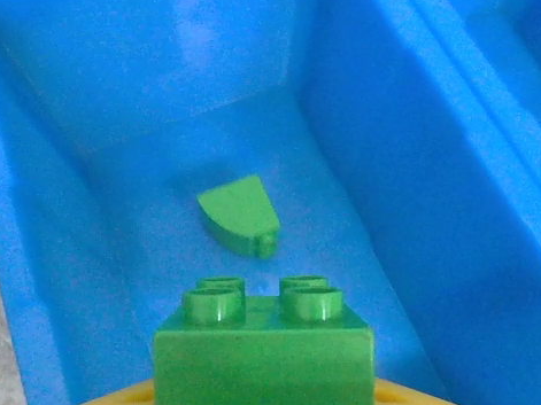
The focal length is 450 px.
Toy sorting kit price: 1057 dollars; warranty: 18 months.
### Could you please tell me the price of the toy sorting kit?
The toy sorting kit is priced at 1057 dollars.

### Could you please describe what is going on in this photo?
A green toy brick with round studs on top is at the bottom of the view, between what look like yellow gripper fingers. Beyond it, a smaller green piece with a curved side lies on the floor of a blue plastic container. A bit of a greyish surface shows at the lower left edge.

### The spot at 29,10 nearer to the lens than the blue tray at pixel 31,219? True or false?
false

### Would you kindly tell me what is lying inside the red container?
The container is actually blue, and a small green piece with a curved side is lying in it.

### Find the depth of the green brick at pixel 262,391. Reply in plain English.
Somewhere near 6.3 centimetres.

